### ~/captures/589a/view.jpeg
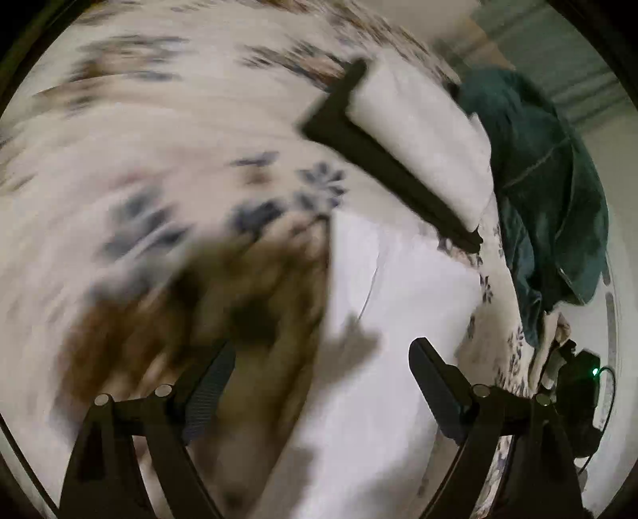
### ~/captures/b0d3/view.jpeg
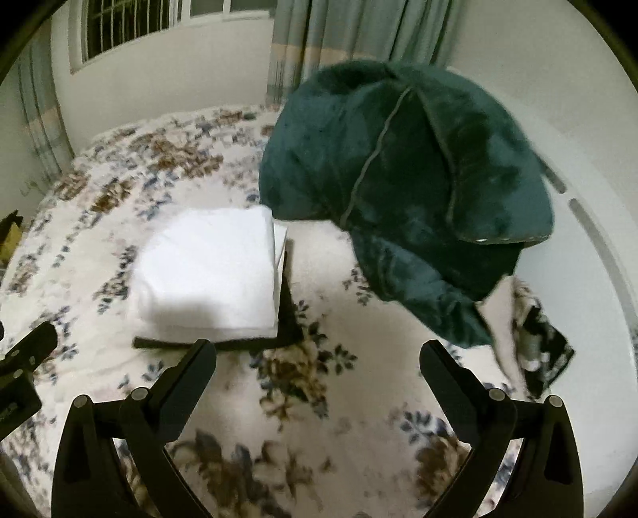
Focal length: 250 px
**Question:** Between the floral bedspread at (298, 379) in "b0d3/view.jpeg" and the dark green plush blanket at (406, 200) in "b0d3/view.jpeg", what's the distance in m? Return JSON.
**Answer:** {"answer_m": 0.411}

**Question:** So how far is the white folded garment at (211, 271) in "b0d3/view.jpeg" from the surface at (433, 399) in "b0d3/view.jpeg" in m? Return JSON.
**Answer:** {"answer_m": 0.440}

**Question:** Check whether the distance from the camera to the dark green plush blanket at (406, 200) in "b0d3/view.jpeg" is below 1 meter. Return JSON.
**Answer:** {"answer": true}

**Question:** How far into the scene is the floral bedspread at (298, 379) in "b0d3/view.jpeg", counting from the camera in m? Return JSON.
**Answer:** {"answer_m": 0.368}

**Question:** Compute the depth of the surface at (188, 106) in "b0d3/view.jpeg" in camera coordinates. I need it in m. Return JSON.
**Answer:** {"answer_m": 0.996}

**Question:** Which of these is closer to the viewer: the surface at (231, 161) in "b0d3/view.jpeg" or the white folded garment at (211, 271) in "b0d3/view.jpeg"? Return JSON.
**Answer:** {"answer": "white folded garment at (211, 271) in \"b0d3/view.jpeg\""}

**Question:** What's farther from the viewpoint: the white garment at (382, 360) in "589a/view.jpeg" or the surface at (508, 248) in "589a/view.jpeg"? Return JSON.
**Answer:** {"answer": "surface at (508, 248) in \"589a/view.jpeg\""}

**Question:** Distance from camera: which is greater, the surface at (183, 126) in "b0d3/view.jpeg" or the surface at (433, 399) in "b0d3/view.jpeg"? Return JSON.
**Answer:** {"answer": "surface at (183, 126) in \"b0d3/view.jpeg\""}

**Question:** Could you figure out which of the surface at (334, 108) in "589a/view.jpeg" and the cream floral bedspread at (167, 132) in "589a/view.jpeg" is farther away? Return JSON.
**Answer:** {"answer": "surface at (334, 108) in \"589a/view.jpeg\""}

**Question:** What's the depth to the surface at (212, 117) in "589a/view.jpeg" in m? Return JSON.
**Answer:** {"answer_m": 0.188}

